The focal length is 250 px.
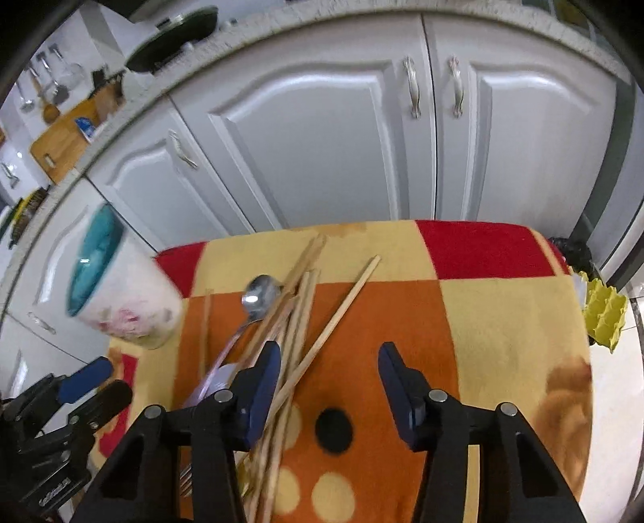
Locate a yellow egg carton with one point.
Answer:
(604, 314)

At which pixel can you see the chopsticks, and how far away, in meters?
[305, 322], 0.201 meters

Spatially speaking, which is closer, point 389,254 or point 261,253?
point 389,254

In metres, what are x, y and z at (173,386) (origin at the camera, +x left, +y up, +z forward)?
(0.156, -0.105, 0.206)

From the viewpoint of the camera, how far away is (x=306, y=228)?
0.27m

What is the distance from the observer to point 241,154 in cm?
42.5

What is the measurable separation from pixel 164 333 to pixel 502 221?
2.240ft

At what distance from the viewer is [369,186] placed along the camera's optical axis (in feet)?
1.53

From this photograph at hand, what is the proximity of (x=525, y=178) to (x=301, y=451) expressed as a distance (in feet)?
1.93

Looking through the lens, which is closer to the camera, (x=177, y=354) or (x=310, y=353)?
(x=310, y=353)

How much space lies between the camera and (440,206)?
1.572 feet

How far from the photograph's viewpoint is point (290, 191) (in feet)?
1.65

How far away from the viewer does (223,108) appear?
334 mm

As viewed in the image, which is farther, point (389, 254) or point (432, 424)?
point (389, 254)

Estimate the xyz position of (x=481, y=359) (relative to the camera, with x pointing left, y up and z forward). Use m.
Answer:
(-0.113, -0.054, 0.148)

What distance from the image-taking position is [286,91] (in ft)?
1.01

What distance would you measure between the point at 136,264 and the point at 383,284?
0.773 ft

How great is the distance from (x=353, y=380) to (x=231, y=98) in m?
0.46

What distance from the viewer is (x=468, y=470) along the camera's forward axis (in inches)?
4.30
